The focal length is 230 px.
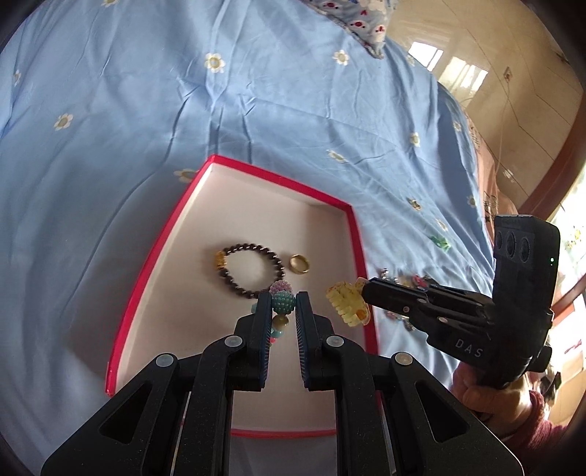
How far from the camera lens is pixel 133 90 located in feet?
0.936

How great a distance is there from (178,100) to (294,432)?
50.6 centimetres

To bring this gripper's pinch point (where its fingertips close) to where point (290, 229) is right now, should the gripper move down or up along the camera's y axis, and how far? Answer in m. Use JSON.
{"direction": "up", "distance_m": 0.049}

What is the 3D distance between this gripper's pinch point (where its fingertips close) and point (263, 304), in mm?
26

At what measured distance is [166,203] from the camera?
8.83 inches

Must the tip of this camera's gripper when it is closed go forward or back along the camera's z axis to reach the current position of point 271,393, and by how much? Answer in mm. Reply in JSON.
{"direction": "forward", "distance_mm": 21}

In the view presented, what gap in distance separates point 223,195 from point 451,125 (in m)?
0.869

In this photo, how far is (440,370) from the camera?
0.653ft

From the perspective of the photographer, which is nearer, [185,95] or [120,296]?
[120,296]

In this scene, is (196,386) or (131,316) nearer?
(196,386)

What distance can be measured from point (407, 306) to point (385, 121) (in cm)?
57.5

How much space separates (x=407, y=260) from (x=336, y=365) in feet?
1.060

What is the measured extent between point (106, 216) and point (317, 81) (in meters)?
0.512

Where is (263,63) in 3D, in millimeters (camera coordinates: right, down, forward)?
(-40, -382, 375)

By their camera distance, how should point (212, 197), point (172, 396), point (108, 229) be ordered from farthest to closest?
point (212, 197), point (108, 229), point (172, 396)

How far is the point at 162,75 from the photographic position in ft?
0.978

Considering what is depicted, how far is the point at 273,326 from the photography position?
117 mm

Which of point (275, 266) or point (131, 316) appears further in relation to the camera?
point (275, 266)

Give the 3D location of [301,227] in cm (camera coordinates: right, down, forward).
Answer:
(2.5, -1.6, 28.7)

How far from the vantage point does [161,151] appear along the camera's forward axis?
0.299m

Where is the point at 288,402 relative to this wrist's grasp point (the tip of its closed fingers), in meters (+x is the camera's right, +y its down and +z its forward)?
(0.005, 0.097, 0.019)

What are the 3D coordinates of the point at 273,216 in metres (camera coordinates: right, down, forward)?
(-0.011, -0.030, 0.279)

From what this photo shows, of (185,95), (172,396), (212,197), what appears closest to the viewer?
(172,396)

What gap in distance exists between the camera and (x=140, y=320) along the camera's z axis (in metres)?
0.145

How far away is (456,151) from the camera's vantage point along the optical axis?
0.593 m

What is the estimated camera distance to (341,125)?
0.484 metres

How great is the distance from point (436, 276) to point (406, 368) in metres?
0.362
